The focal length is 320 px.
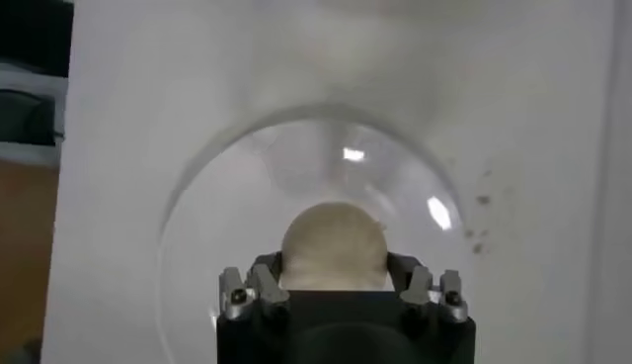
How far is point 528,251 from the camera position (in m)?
0.380

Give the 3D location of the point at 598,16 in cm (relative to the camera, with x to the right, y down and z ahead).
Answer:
(33.1, -19.8, 38.1)

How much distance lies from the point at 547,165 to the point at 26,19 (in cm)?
97.1

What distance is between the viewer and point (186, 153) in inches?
12.82

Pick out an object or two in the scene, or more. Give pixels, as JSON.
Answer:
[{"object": "cream-white round bun", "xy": [333, 245]}]

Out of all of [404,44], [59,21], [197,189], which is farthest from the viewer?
[59,21]

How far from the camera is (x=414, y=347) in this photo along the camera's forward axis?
125mm

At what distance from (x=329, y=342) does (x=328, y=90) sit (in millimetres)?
270

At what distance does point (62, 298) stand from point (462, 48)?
1.608 feet

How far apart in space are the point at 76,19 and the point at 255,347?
1.180 ft

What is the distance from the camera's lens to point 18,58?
0.688m

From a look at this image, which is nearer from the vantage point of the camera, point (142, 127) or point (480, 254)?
point (142, 127)

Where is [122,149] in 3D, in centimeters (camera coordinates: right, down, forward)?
(-19.5, -3.3, 31.8)

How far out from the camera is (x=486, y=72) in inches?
14.40

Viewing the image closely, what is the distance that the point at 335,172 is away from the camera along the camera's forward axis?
0.340m

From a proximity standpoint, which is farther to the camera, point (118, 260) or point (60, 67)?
point (60, 67)

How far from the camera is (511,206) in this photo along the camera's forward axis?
375 mm

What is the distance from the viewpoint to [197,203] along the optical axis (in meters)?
0.314
